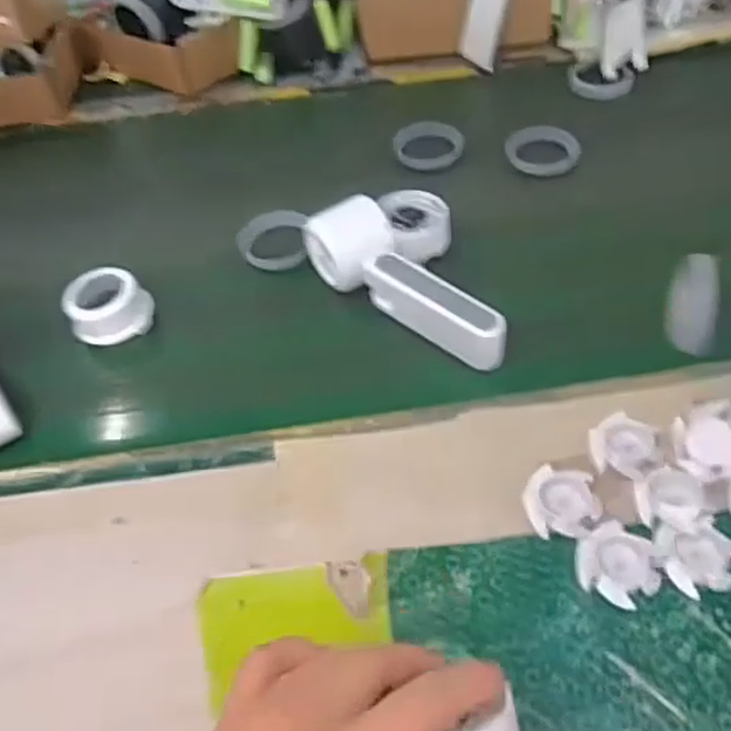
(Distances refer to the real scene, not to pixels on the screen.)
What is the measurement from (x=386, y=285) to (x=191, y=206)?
318mm

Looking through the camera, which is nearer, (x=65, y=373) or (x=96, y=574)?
(x=96, y=574)

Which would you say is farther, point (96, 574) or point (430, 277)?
point (430, 277)

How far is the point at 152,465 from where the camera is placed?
1.514 ft

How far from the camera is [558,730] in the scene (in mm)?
347

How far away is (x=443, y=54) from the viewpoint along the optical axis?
0.74 metres

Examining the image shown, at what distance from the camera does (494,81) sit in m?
0.72

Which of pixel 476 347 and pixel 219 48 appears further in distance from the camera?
pixel 219 48

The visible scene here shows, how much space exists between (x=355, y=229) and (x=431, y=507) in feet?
0.68

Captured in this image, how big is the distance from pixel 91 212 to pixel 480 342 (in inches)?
17.18

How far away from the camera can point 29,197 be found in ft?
2.34

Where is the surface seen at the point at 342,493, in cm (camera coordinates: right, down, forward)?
(-1.2, 7.1, 43.6)

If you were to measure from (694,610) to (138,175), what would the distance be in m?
0.60

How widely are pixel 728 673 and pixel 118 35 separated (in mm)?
752

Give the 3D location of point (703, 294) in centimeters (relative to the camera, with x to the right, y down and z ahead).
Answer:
(19.5, -4.1, 42.9)

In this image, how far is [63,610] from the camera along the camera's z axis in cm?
41.5

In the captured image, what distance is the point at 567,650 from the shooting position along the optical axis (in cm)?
36.9

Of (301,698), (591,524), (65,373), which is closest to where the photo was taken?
(301,698)

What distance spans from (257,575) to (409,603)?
8.0 cm

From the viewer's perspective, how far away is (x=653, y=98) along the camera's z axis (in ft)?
2.25

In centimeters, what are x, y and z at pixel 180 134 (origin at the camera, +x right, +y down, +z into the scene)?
(-17.6, -22.2, 73.0)

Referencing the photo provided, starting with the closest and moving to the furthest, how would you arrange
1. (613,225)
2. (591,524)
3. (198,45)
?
(591,524) → (613,225) → (198,45)

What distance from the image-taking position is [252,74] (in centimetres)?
75.1
